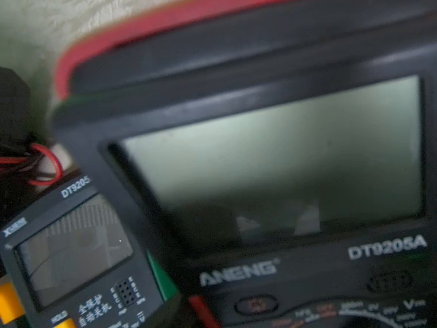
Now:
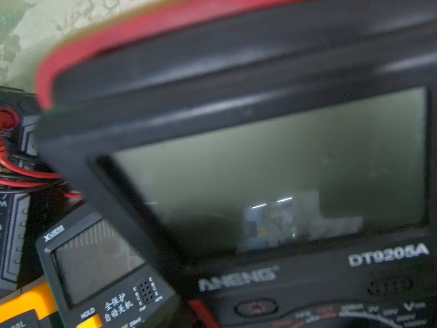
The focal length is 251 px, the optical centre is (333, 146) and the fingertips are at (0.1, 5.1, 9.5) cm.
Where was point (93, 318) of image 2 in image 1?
[65, 322]
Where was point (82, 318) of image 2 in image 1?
[52, 323]
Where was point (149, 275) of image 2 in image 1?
[129, 274]
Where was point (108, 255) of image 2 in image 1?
[81, 251]
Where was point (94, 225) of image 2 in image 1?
[62, 217]
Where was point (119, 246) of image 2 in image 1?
[96, 241]
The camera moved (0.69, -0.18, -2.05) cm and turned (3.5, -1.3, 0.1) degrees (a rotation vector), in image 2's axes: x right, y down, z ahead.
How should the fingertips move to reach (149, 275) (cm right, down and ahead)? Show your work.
Match in image 1: (129, 274)
Lens distortion: small
Without the rotation = (129, 274) rotated by (-3.5, 1.3, -0.1) degrees = (132, 292)
Parallax in x = 132 - 149 = -17 px
Pixels from centre = 132 - 333 = -201 px
Depth = (focal length * move right - pixels from centre * move ahead) / parallax = (251 * 0.69 - (-201) * (-2.05)) / (-17) = (173.19 - 412.05) / (-17) = -238.86 / (-17) = 14.1 cm
Right of the camera ~ -10.4 cm
Down from the camera ~ 6.8 cm
Offset = (right, down, depth) - fingertips = (-10.4, 6.8, 14.1) - (0.1, 5.1, 9.5) = (-10.5, 1.7, 4.6) cm
Between the fingers? no
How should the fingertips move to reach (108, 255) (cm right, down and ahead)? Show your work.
Match in image 1: (81, 251)
Lens distortion: small
Without the rotation = (81, 251) rotated by (-3.5, 1.3, -0.1) degrees = (86, 267)
Parallax in x = 86 - 108 = -22 px
Pixels from centre = 86 - 333 = -247 px
Depth = (focal length * move right - pixels from centre * move ahead) / parallax = (251 * 0.69 - (-247) * (-2.05)) / (-22) = (173.19 - 506.35) / (-22) = -333.16 / (-22) = 15.1 cm
Right of the camera ~ -13.6 cm
Down from the camera ~ 6.1 cm
Offset = (right, down, depth) - fingertips = (-13.6, 6.1, 15.1) - (0.1, 5.1, 9.5) = (-13.7, 1.0, 5.6) cm
Between the fingers? no
